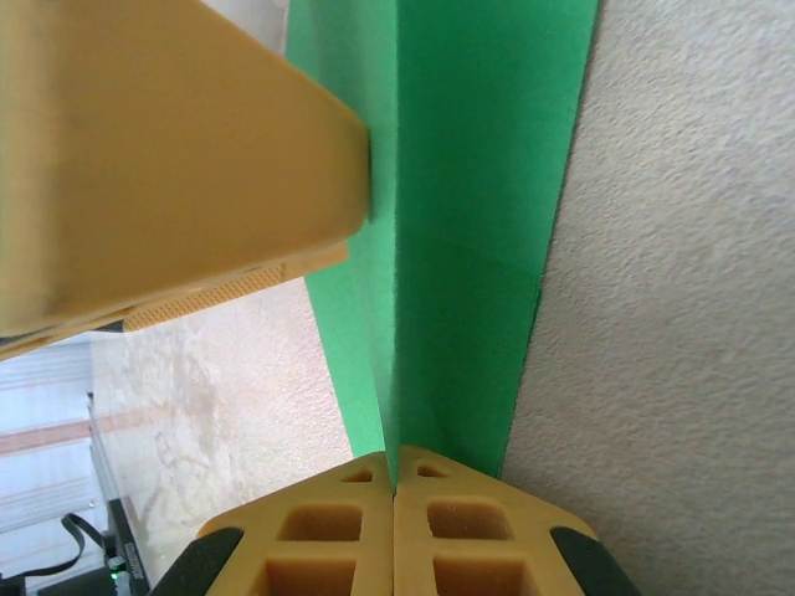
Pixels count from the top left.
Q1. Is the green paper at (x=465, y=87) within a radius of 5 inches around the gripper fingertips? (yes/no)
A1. Yes

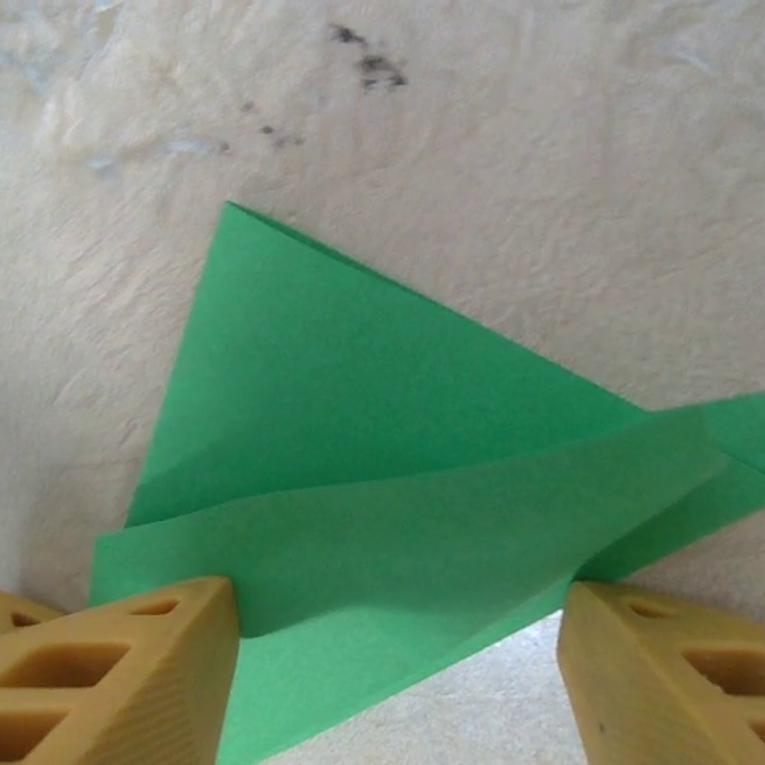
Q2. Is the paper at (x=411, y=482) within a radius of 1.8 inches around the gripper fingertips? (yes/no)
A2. Yes

